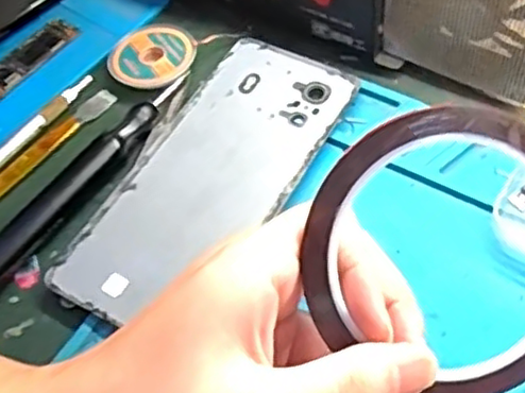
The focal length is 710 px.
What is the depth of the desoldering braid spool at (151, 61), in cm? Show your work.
Edge pixels: (107, 57), (195, 57)
Real span ≈ 4.7 cm
Apparent span = 195 − 107 = 88 px
Distance from the camera = focal length × real span ÷ apparent span = 710 × 4.7 ÷ 88 = 37.9 cm
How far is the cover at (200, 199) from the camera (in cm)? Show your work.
Edge pixels: (307, 57), (102, 317)
Real span ≈ 15.6 cm
Apparent span = √((307 − 102)² + (317 − 57)²) = 331 px
Distance from the camera = focal length × real span ÷ apparent span = 710 × 15.6 ÷ 331 = 33.5 cm
